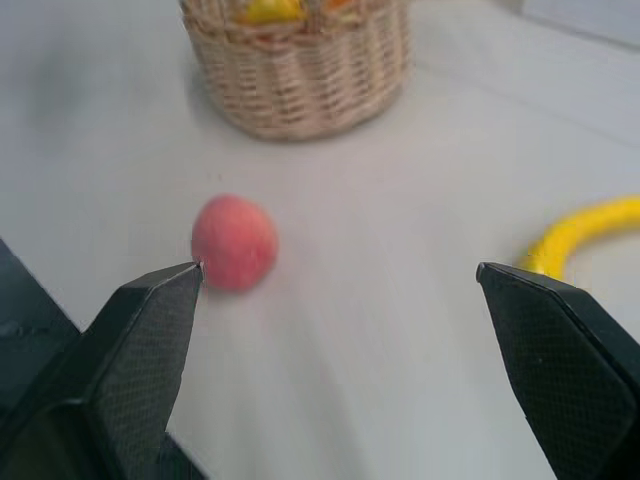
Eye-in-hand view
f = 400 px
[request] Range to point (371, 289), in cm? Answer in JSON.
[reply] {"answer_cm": 25.8}
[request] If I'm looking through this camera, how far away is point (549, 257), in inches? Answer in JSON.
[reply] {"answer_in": 8.8}
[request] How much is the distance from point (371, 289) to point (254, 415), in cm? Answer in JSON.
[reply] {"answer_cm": 10.4}
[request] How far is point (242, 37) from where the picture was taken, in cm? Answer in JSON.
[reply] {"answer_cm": 27.9}
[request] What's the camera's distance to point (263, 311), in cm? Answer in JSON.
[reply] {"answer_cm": 25.9}
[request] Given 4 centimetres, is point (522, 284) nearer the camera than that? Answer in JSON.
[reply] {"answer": false}
